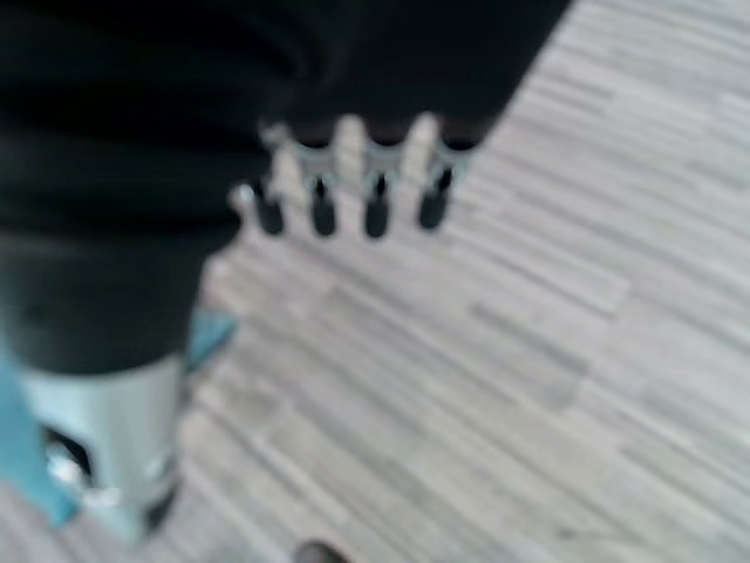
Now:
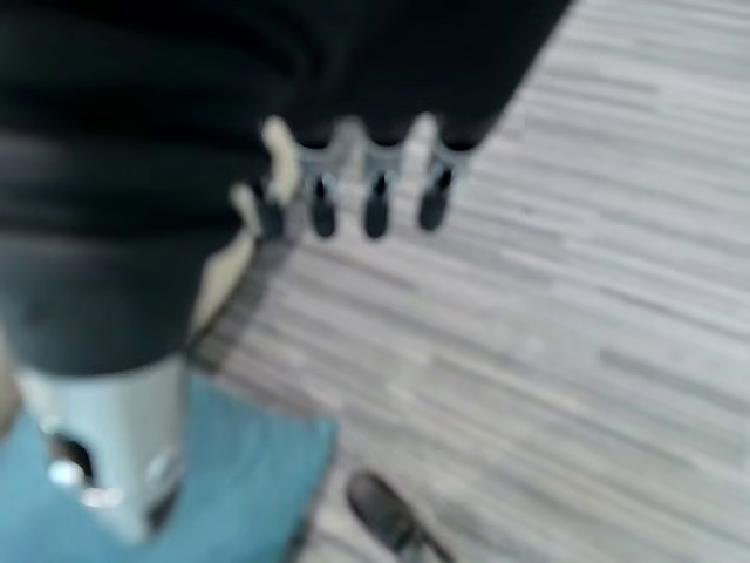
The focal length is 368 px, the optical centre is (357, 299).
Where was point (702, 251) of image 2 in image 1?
[596, 239]
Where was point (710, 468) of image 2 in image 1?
[532, 412]
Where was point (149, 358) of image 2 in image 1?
on the gripper
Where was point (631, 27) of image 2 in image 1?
[611, 37]
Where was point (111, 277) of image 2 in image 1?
on the gripper
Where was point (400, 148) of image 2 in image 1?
on the gripper
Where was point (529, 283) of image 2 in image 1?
[434, 240]
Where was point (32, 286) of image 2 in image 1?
on the gripper
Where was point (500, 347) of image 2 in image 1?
[391, 287]
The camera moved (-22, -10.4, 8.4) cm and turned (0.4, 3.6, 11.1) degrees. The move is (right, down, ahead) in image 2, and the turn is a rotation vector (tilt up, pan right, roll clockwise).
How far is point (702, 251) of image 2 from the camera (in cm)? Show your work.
Match in image 1: (596, 239)
Lens distortion: small
With the camera's turn undone = (596, 239) rotated by (-0.4, -3.6, -11.1) degrees = (549, 203)
Disparity in x = 549 - 702 = -153 px
Pixels from centre = 549 - 357 = 192 px
Depth = (focal length × move right - pixels from centre × move ahead) / disparity = (368 × (-22) - 192 × 8.4) / (-153) = (-8096 - 1612.8) / (-153) = -9708.8 / (-153) = 63.5 cm
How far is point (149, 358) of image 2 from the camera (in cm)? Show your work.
Match in image 1: it moves with the camera, so can't triangulate
Depth ≈ 7.6 cm
